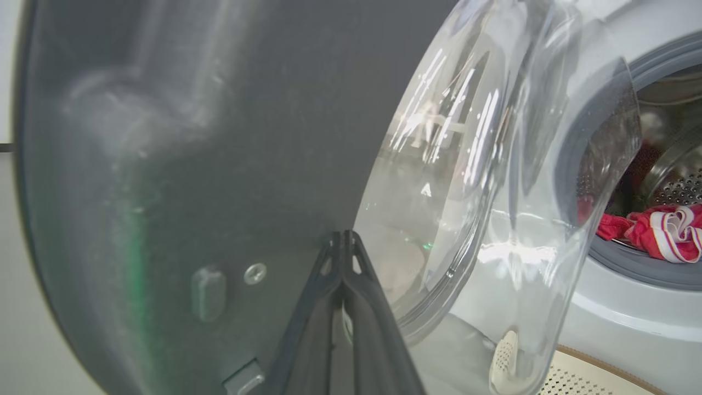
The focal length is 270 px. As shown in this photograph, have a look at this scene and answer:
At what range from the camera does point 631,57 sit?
0.279 meters

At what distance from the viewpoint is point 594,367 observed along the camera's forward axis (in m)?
0.411

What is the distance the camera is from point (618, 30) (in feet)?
0.895

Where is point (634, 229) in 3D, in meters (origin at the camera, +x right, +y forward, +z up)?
(0.449, 0.399, -0.061)

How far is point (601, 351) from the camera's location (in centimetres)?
41.5

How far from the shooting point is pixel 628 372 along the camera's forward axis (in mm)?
400

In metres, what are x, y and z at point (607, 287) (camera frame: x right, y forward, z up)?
(0.396, 0.391, -0.148)

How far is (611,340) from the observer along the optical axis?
40.0 centimetres

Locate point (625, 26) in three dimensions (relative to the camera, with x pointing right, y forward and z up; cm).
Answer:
(30.1, 27.0, 18.0)

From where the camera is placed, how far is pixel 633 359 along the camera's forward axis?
0.390 metres

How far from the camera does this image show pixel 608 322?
1.284 ft

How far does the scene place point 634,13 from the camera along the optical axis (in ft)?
0.856
